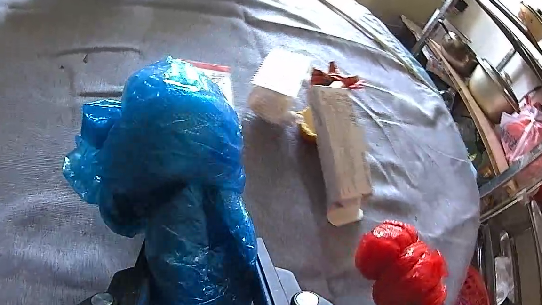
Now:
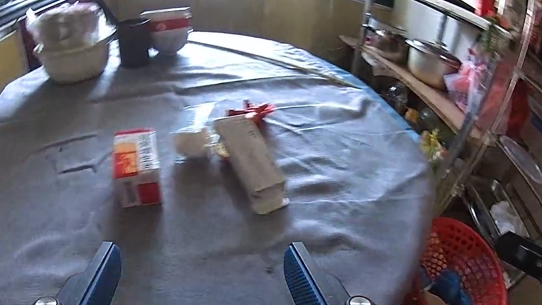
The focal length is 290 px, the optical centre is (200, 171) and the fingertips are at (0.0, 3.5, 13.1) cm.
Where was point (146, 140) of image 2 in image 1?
[215, 82]
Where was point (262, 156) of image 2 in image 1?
[358, 154]
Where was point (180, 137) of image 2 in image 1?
[261, 92]
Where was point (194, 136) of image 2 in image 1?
[278, 96]
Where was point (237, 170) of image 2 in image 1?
[326, 164]
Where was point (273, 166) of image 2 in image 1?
[365, 171]
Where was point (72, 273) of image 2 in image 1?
[81, 266]
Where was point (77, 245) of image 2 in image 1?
[90, 221]
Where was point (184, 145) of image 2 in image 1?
[263, 103]
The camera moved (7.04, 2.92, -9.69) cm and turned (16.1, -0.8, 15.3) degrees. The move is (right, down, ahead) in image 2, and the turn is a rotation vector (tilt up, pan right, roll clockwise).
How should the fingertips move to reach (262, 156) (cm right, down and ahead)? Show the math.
Same point in image 1: (358, 154)
Lens distortion: too large to triangulate
Depth ≈ 32.7 cm
Right of the camera ≈ 7.1 cm
Down from the camera ≈ -1.8 cm
Offset = (right, down, depth) - fingertips = (7.1, -1.8, 32.7) - (0.0, 3.5, 13.1) = (7.1, -5.3, 19.6) cm
Between the fingers? no
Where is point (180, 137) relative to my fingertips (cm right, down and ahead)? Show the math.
Same point in image 1: (261, 92)
Lens distortion: small
Corrected for the turn = (261, 92) rotated by (-16.1, 0.8, -15.3) degrees = (251, 161)
Shift in x = 251 - 180 = 71 px
Pixels from centre = 251 - 200 = 51 px
Depth = (focal length · move right - pixels from centre · move ahead) / shift = (290 · 7.04 - 51 · (-9.69)) / 71 = (2041.6 - (-494.19)) / 71 = 2535.79 / 71 = 35.7 cm
Right of the camera = (x - centre x) · depth / focal length = (180 - 200) · 35.7 / 290 = -2.5 cm
Down from the camera = (y - centre y) · depth / focal length = (137 - 171) · 35.7 / 290 = -4.2 cm
Offset = (right, down, depth) - fingertips = (-2.5, -4.2, 35.7) - (0.0, 3.5, 13.1) = (-2.5, -7.7, 22.6) cm
Between the fingers? no
